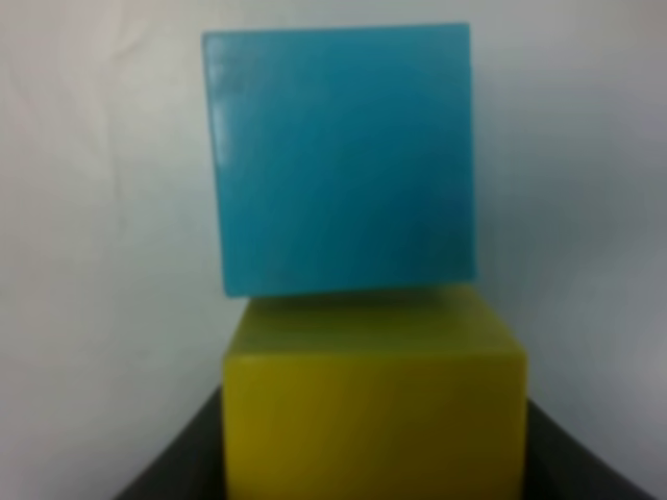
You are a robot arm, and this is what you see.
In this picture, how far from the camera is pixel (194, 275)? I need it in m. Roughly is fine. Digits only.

0.14

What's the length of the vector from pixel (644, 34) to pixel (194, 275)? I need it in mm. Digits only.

110

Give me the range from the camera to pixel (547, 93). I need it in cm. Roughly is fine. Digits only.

14

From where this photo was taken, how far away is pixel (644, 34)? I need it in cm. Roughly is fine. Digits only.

14

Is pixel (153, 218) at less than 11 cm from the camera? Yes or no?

No

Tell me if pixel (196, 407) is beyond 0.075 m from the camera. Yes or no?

Yes

